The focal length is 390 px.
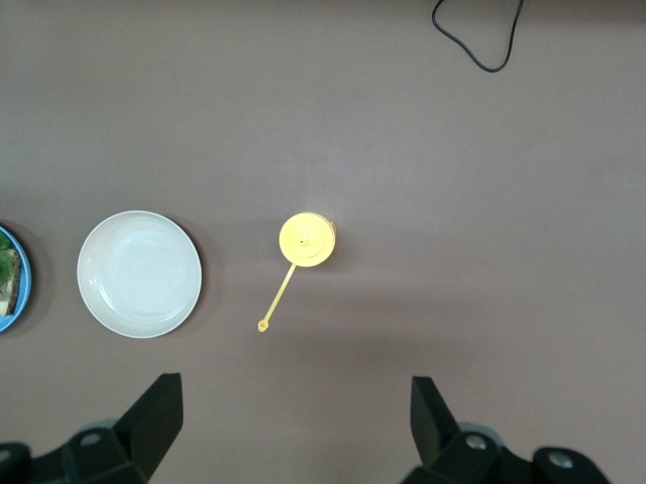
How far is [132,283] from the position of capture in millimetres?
615

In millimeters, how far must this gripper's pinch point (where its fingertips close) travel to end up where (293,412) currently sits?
501

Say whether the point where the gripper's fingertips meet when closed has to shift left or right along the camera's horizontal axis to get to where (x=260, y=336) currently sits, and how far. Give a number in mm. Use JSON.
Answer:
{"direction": "left", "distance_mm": 91}

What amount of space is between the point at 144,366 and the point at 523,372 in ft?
1.958

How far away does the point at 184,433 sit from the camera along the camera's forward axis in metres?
0.630

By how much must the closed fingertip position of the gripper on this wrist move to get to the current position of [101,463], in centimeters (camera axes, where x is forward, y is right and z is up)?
(-6.7, -4.5, 0.5)

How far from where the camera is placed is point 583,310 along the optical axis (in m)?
0.585

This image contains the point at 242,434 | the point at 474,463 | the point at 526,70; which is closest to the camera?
the point at 474,463

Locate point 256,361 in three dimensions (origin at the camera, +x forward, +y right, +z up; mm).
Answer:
(616, -108, -186)

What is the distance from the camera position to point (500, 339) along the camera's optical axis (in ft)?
1.948

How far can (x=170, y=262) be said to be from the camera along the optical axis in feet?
2.000

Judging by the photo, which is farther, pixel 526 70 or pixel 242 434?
pixel 242 434

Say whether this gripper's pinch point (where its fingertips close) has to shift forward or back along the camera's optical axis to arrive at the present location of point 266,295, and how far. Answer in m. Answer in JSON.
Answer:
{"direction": "forward", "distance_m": 0.446}

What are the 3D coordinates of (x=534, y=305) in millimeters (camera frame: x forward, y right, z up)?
(588, 317, -93)

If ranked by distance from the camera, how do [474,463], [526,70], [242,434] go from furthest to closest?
[242,434] > [526,70] > [474,463]

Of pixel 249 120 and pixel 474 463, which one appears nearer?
pixel 474 463

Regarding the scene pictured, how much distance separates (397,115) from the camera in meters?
0.586

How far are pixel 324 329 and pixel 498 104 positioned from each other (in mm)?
428

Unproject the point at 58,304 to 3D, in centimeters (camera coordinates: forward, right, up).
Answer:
(63.2, -43.7, -9.9)

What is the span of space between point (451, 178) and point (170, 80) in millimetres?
460

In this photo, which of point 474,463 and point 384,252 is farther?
point 384,252

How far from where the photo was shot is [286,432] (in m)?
0.620

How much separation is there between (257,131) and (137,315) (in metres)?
0.346

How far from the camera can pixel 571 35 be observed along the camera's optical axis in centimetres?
56.6

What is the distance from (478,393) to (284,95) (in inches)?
21.58

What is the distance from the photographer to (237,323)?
0.615 metres

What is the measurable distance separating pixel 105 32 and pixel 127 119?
13.9 centimetres
